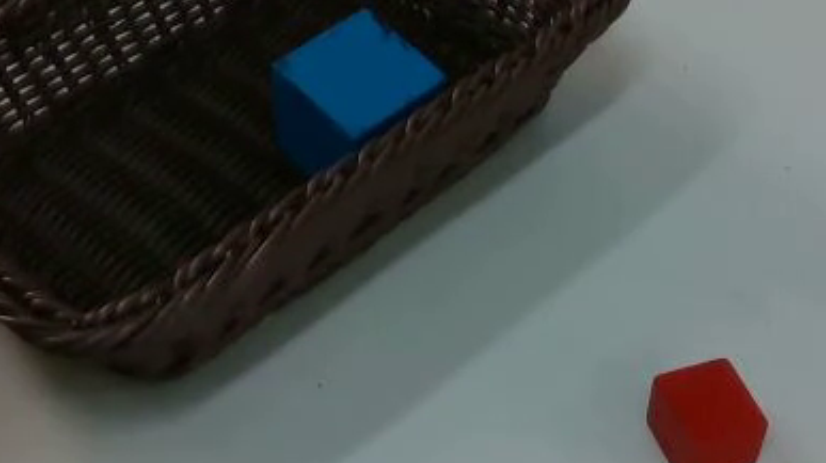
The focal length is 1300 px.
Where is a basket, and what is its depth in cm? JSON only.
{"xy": [346, 216], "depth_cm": 47.2}
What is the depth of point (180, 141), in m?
0.560
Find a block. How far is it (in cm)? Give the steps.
Location: (355, 88)
Opposite edges: (275, 133), (410, 43)
Size in pixels = sqrt((410 - 275)**2 + (133 - 43)**2) = 162 px
True size ~ 6.6 cm
Depth = focal length * true size / size in pixels = 1300 * 6.6 / 162 = 53.0 cm
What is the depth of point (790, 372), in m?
0.480
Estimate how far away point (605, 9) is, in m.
0.514
